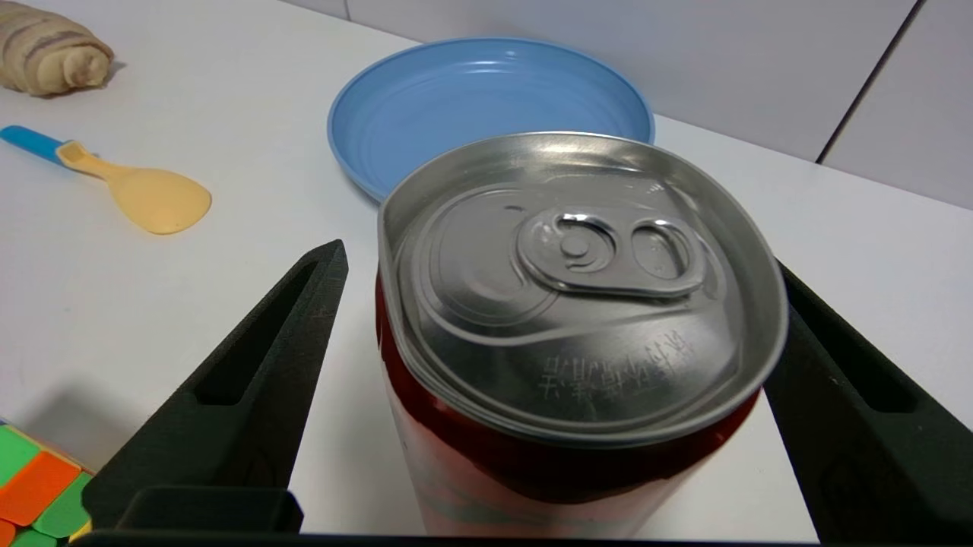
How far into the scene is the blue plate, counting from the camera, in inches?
14.1

